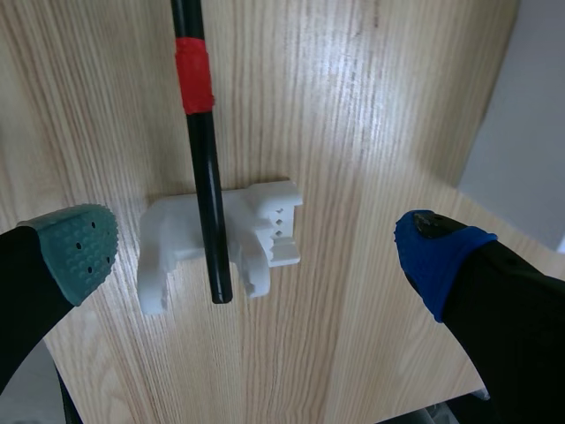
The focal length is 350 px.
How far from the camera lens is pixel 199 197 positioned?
0.158 m

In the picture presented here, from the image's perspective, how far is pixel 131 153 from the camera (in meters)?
0.167

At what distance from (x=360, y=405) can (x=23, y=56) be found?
1.291 feet

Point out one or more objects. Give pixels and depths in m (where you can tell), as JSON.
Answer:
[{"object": "black charging rod", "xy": [205, 177], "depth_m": 0.152}, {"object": "small white cradle", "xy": [269, 225], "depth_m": 0.178}, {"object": "red band", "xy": [192, 74]}]

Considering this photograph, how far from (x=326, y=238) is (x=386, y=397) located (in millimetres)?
241

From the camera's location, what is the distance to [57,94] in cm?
14.6

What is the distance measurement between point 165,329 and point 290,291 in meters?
0.088

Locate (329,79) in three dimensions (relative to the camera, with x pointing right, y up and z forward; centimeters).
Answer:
(2.1, 6.7, 17.6)

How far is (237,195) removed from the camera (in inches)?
7.34

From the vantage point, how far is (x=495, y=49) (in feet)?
0.634

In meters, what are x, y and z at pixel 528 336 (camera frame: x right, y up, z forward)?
(0.045, -0.024, 0.064)

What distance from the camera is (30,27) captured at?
13.3 cm

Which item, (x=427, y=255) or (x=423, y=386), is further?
(x=423, y=386)

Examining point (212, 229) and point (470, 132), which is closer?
point (212, 229)

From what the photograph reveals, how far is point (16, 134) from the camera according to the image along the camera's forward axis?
0.149 meters

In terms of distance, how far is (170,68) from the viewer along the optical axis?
0.154m

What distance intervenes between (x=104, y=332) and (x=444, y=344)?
0.307 metres

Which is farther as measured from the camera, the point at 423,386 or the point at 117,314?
the point at 423,386
